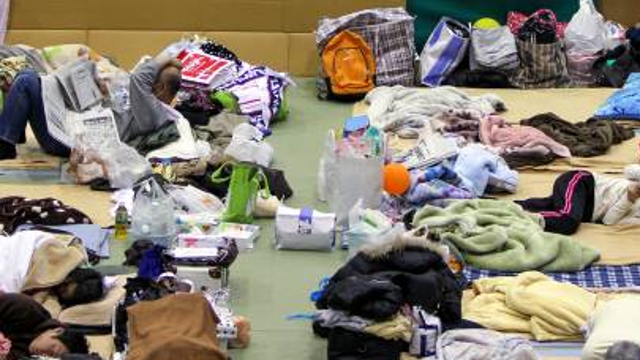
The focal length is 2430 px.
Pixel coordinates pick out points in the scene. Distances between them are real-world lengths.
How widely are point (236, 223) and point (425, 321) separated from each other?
2.24 m

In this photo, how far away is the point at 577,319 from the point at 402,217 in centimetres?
192

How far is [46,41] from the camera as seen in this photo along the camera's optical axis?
19.3m

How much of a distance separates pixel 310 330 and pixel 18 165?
3.28 m

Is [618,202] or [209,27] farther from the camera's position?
[209,27]

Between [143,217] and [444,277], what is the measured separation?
2.29 metres

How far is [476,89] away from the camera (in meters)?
18.9

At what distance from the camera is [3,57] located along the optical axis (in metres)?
18.6

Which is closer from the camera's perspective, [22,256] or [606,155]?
[22,256]

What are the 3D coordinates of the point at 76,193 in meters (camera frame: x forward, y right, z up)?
(16.82, -1.68, -0.09)

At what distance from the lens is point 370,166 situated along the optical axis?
16.4 m

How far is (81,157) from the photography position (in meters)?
17.0

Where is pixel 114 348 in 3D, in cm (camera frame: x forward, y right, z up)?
(1444, -122, -100)

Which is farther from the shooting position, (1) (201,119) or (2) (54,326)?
(1) (201,119)

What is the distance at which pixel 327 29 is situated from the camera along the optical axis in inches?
744

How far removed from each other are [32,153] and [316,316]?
3.57m

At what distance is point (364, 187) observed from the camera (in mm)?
16454

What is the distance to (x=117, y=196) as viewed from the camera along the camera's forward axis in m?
16.6

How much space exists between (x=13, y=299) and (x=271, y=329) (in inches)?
65.2

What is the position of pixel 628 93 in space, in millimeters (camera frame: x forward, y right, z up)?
(18484, 2347, 656)

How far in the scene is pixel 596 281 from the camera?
15.6 meters
